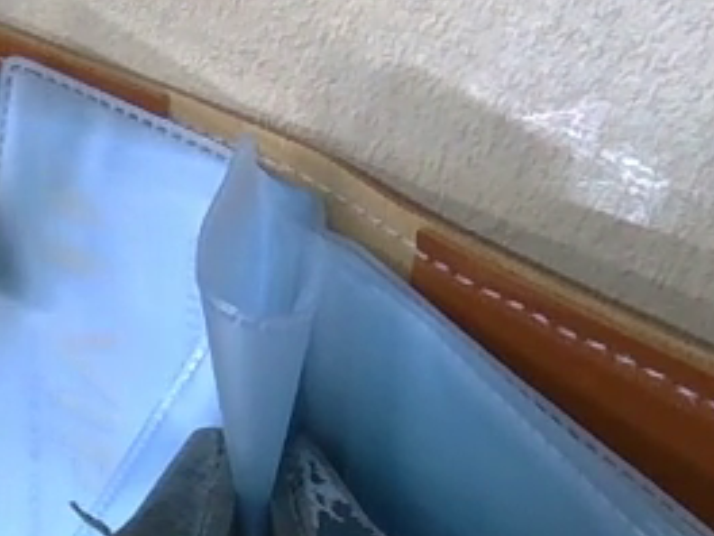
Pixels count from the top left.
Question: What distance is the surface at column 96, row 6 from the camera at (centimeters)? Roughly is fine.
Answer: 15

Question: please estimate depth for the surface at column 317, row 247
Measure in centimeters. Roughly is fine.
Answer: 14

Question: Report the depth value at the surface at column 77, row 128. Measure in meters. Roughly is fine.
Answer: 0.15

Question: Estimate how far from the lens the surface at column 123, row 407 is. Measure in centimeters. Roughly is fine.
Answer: 16

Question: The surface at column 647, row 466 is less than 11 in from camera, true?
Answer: Yes

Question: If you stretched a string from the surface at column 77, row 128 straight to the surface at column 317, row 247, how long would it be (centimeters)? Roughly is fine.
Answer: 4

